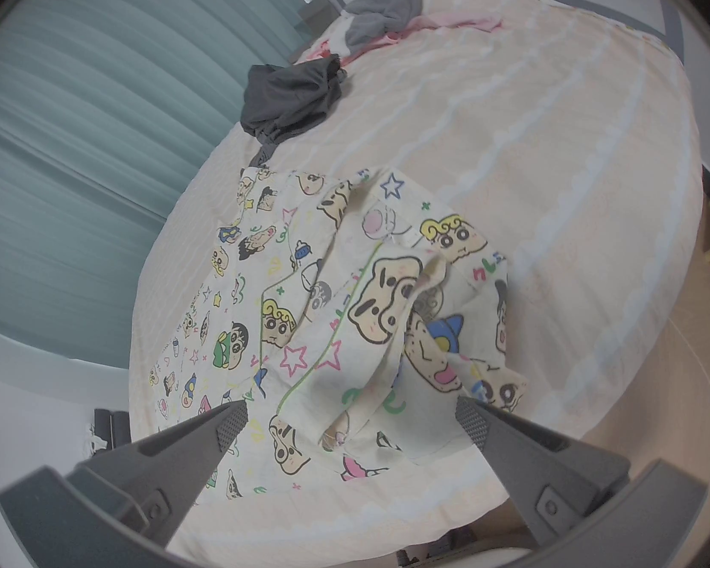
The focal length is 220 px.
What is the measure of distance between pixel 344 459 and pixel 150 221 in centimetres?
173.4

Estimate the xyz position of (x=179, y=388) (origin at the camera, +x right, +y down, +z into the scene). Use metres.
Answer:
(-0.311, 0.183, 0.299)

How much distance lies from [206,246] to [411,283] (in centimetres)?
45.7

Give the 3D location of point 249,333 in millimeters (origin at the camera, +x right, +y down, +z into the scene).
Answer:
(-110, 51, 212)

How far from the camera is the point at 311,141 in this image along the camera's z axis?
0.325 meters

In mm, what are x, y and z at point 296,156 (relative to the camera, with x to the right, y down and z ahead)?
(-94, -213, 331)

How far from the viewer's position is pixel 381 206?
0.194m

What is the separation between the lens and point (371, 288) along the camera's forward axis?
133 millimetres

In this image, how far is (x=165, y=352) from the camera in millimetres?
355

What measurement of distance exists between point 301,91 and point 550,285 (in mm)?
469

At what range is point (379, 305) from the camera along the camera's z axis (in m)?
0.127

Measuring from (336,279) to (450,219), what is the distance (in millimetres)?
105

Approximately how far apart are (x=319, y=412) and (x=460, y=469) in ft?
0.309

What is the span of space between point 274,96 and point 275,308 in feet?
1.415

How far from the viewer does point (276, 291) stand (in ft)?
0.690

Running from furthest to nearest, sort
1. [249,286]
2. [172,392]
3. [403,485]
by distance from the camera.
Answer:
1. [172,392]
2. [249,286]
3. [403,485]

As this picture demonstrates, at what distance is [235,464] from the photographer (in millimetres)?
169

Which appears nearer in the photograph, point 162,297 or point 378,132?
point 378,132

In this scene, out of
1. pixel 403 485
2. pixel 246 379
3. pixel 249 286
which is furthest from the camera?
pixel 249 286

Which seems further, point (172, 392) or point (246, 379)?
point (172, 392)

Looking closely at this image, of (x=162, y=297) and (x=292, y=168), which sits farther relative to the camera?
(x=162, y=297)

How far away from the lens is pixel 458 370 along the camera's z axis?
0.314 ft

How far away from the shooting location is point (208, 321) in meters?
0.295
